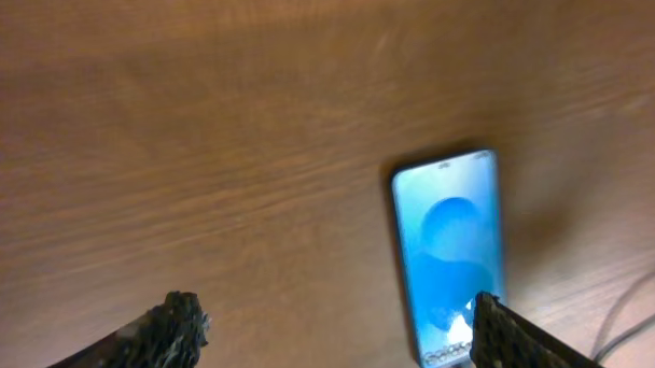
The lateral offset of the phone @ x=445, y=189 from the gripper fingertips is 7 cm right.
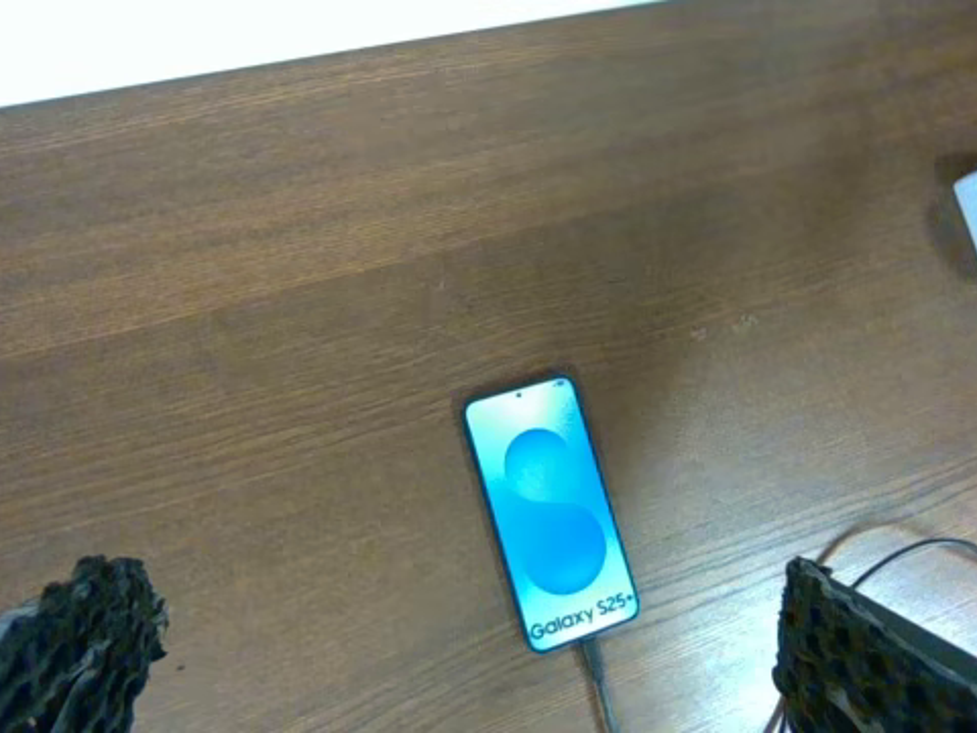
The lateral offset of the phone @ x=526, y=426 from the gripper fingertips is 3 cm right.
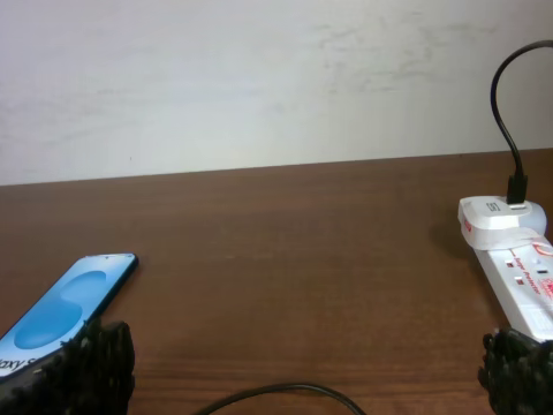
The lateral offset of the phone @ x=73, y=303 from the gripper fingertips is 24 cm left.
